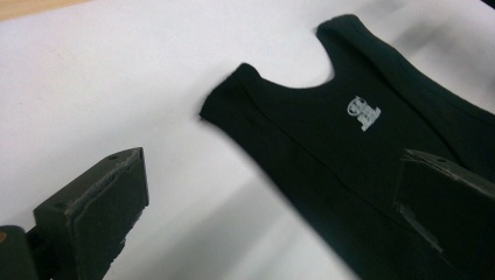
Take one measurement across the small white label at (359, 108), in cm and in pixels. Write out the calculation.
Physical size ≈ 2.4 cm
Edge pixels: (351, 100), (373, 122)
Apparent size = √((373 - 351)² + (122 - 100)²) = 31 px
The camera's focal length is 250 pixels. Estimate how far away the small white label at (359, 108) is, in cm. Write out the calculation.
Depth = focal length × physical size / apparent size = 250 × 2.4 / 31 = 19.4 cm
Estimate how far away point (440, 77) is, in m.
0.264
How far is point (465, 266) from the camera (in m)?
0.067
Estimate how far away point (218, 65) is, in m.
0.195
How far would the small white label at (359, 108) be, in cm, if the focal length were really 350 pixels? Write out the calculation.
Depth = focal length × physical size / apparent size = 350 × 2.4 / 31 = 27.1 cm
